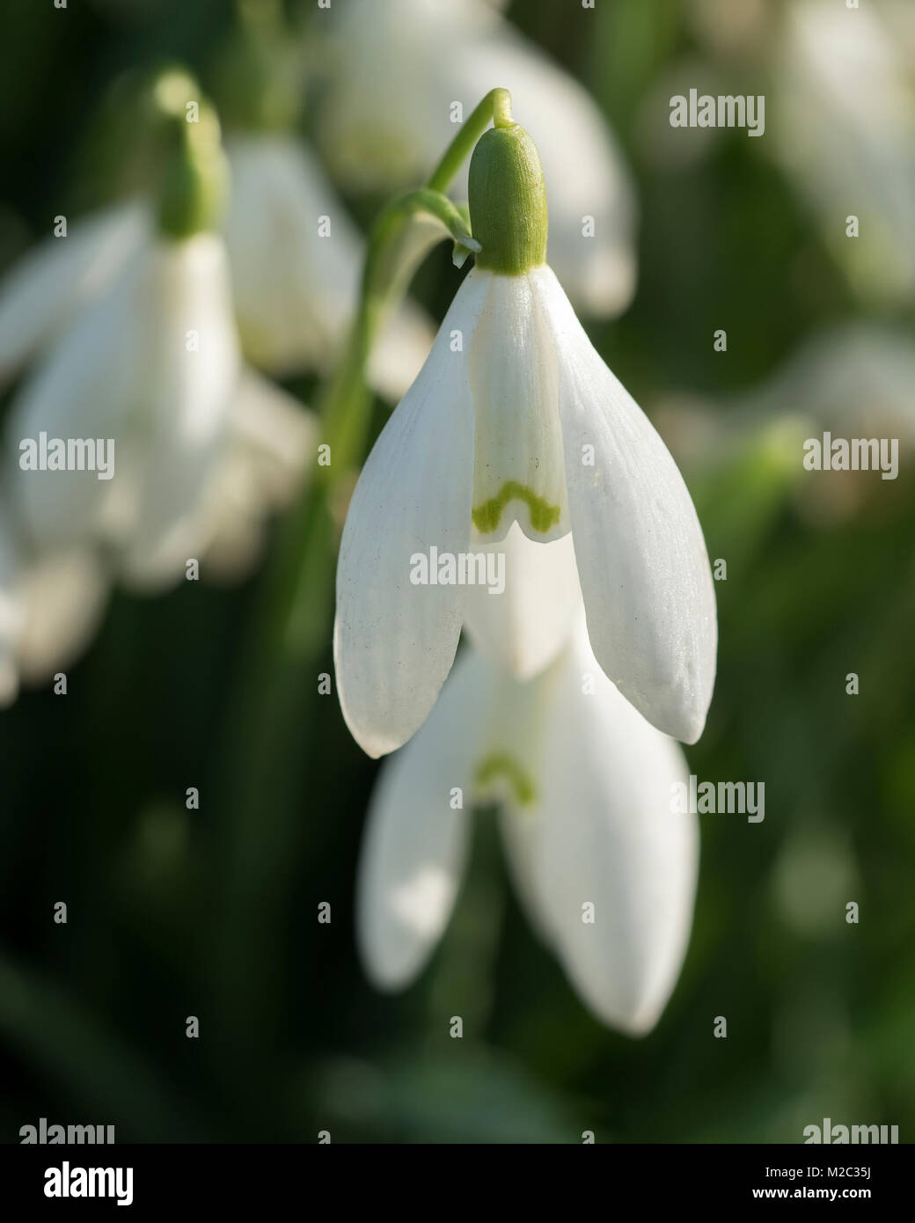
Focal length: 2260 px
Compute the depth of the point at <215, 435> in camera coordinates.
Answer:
132 mm
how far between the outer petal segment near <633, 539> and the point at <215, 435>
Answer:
40 mm
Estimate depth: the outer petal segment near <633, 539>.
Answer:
100 mm
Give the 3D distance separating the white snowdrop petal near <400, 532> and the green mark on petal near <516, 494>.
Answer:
6 mm
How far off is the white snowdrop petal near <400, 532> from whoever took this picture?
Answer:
100 mm
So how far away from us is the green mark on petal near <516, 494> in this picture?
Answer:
103 mm
